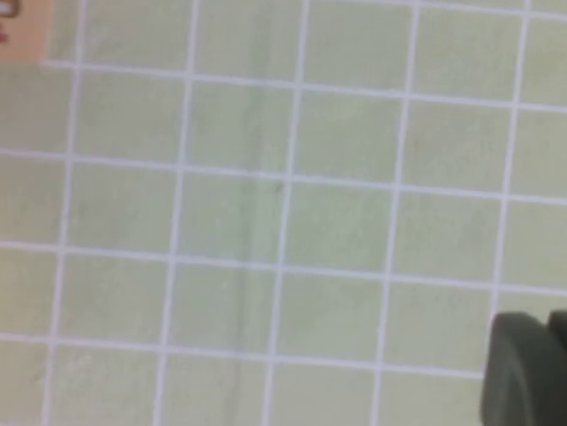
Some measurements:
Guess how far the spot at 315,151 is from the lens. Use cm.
Around 32.4 cm.
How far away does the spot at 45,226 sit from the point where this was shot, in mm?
Around 319 mm.
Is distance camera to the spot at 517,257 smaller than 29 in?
Yes.
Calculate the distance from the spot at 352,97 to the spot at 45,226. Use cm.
Around 14.6 cm.
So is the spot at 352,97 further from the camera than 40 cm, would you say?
No.
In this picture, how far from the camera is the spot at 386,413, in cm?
Around 32.6 cm.
